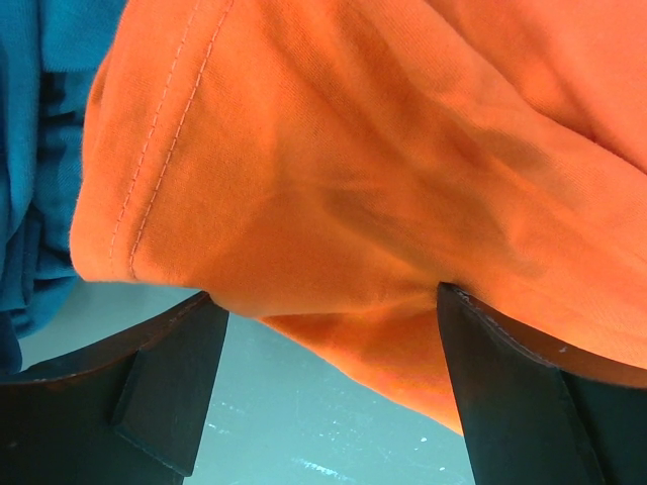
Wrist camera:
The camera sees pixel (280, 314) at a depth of 13.7 cm.
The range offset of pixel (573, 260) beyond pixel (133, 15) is 4.0 cm.
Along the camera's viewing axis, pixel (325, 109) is 10.5 cm out.
